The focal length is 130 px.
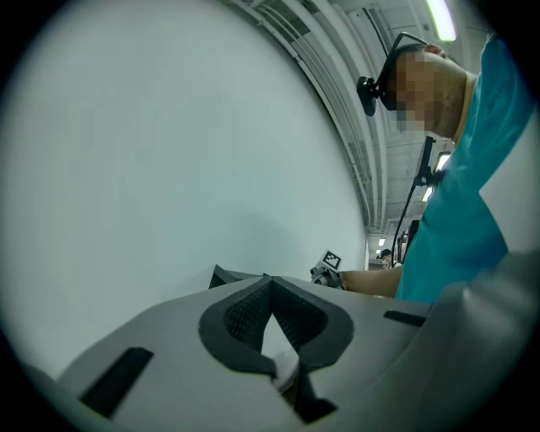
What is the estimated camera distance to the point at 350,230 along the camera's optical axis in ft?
4.712

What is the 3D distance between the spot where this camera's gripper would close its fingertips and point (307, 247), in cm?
55.0

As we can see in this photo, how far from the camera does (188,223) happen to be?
0.250m

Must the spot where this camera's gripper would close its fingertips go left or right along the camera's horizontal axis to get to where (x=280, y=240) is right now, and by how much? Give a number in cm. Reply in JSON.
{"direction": "right", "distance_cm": 3.1}

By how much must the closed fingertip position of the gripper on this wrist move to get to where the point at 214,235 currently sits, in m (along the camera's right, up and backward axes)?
(-0.143, 0.004, -0.183)

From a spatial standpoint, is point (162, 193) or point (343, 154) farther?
point (343, 154)

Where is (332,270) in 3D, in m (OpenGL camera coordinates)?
(0.182, -0.160, -0.332)

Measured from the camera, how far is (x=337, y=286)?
0.316 m

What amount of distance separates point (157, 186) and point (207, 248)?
17.5 cm

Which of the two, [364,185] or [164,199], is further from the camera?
[364,185]

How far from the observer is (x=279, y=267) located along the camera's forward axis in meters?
0.462

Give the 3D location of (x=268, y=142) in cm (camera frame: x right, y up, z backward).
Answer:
(-0.6, 27.8, -44.2)

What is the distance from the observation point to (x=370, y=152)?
112.5 cm

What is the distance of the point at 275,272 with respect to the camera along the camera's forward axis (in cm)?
44.4

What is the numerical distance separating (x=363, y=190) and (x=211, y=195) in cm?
213.6

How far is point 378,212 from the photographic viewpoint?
221.8 centimetres

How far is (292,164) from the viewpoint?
1.785 ft

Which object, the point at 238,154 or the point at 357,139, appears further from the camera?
the point at 357,139

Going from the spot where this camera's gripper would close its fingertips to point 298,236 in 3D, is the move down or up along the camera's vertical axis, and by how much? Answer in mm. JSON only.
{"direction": "down", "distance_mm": 41}

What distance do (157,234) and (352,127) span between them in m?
1.683

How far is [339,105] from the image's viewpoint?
0.884 metres

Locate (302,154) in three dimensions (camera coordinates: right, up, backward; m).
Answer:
(0.169, 0.319, -0.619)

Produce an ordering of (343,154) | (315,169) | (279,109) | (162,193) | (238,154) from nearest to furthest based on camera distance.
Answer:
(162,193) → (238,154) → (279,109) → (315,169) → (343,154)

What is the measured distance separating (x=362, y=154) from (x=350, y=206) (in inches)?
26.73

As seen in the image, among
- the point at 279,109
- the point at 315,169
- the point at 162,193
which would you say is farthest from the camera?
the point at 315,169

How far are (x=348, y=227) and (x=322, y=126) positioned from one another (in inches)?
44.16

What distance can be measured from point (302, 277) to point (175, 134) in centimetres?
71.4
